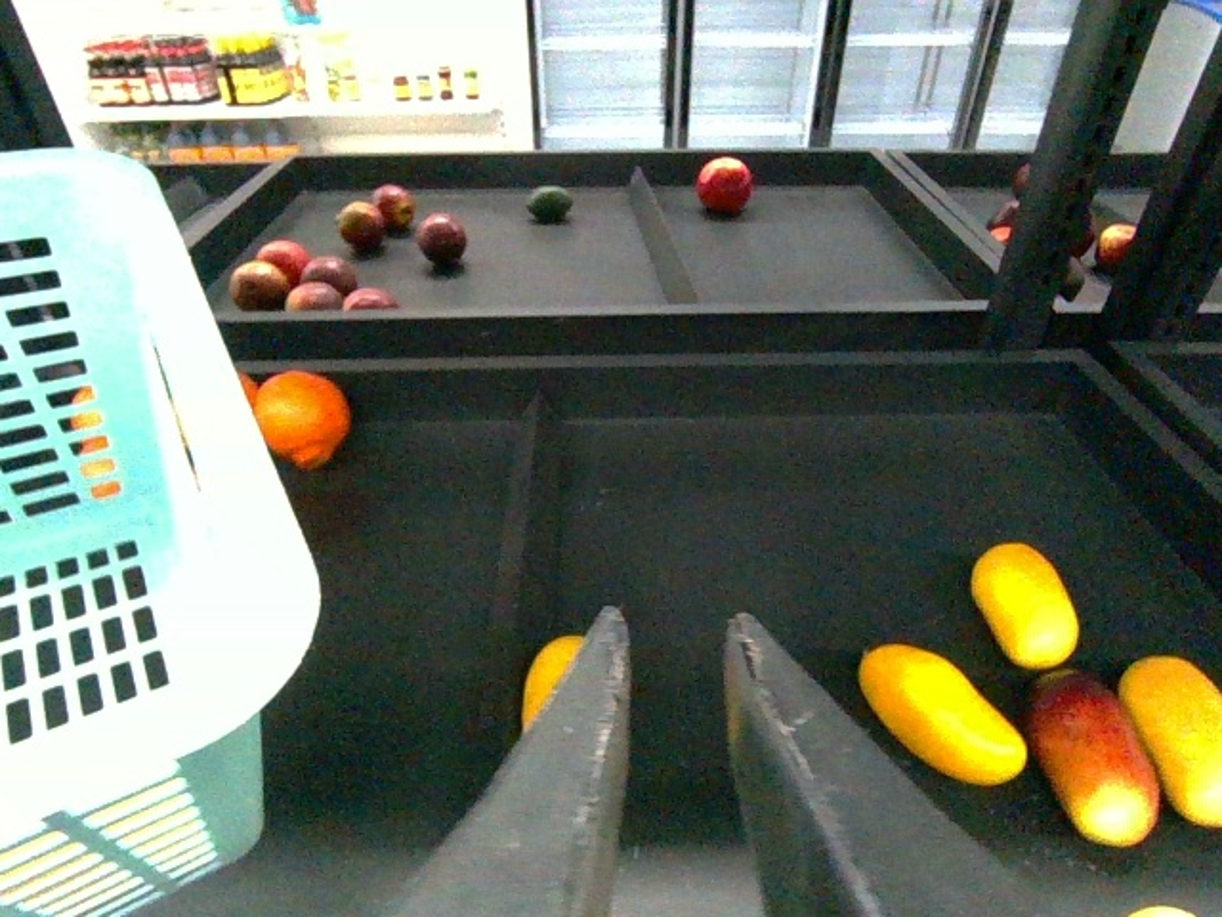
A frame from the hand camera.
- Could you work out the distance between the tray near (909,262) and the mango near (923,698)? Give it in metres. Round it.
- about 0.92 metres
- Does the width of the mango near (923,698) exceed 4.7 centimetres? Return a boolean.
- true
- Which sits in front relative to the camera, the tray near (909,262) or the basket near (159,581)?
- the basket
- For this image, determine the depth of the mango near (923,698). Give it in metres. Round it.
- about 0.51 metres
